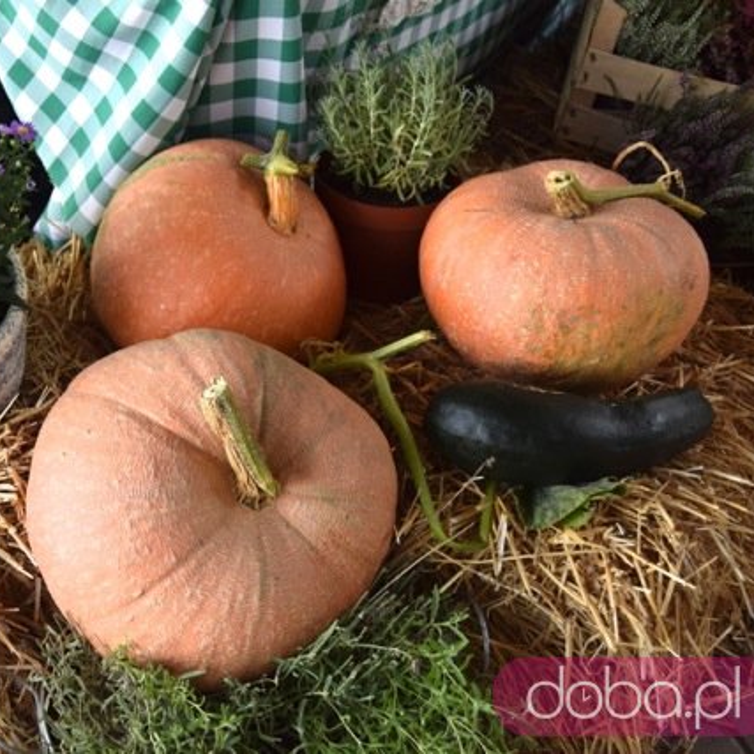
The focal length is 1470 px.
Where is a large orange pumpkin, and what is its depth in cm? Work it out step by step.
Position in the image: (193, 511)
Endpoints: (27, 493), (394, 514)
Size in the image = sqrt((394 - 27)^2 + (514 - 493)^2) = 368 px
Real size: about 34.6 cm
Depth = focal length * real size / size in the image = 1470 * 34.6 / 368 = 138.2 cm
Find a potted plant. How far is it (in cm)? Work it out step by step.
Position in the image: (392, 156)
Endpoints: (364, 297), (419, 45)
Size in the image = sqrt((419 - 364)^2 + (297 - 45)^2) = 258 px
Real size: about 29.4 cm
Depth = focal length * real size / size in the image = 1470 * 29.4 / 258 = 167.5 cm
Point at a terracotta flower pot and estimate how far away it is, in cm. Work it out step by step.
Position in the image: (375, 241)
Endpoints: (324, 158), (410, 297)
Size in the image = sqrt((410 - 324)^2 + (297 - 158)^2) = 163 px
Real size: about 19.0 cm
Depth = focal length * real size / size in the image = 1470 * 19.0 / 163 = 171.3 cm
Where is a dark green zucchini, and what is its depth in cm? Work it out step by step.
Position in the image: (562, 431)
Endpoints: (428, 431), (707, 431)
Size in the image = 707 - 428 = 279 px
Real size: about 28.3 cm
Depth = focal length * real size / size in the image = 1470 * 28.3 / 279 = 149.1 cm
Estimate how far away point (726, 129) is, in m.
1.77
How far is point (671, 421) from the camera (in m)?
1.50
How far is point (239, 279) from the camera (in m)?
1.58
